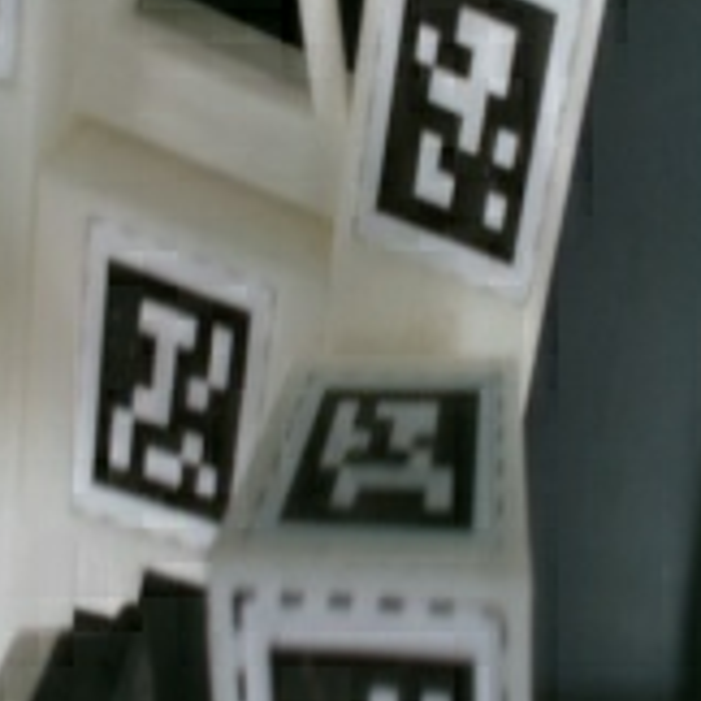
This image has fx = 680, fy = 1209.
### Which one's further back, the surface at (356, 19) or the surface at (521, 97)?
surface at (356, 19)

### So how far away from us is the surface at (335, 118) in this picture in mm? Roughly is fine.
101

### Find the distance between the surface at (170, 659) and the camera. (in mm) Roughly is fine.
223

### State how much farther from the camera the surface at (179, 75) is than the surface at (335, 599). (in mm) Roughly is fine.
33

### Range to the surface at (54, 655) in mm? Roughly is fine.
76

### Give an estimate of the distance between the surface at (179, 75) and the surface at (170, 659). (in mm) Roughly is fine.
149

